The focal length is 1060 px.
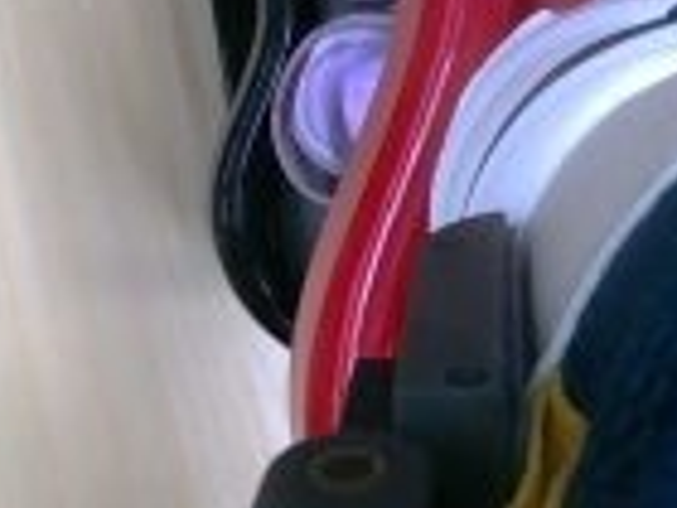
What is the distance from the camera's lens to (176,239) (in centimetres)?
47.1

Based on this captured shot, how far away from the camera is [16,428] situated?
0.48 meters

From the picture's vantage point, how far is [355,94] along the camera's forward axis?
0.34 m

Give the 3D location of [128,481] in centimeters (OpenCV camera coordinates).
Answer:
(-9.1, 10.1, 48.8)

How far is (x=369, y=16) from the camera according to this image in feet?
1.09

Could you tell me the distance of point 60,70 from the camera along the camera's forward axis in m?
0.45

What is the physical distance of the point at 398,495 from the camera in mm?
71

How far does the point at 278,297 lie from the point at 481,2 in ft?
0.76

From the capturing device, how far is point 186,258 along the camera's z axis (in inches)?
18.65

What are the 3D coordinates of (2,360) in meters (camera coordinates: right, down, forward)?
(-0.138, 0.045, 0.470)

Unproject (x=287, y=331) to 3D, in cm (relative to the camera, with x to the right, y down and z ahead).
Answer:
(-1.6, 2.7, 37.6)

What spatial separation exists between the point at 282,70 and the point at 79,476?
0.23m

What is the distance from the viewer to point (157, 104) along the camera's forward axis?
0.46m

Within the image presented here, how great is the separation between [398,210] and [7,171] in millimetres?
329

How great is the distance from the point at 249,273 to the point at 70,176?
0.405 ft

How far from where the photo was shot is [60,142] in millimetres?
457
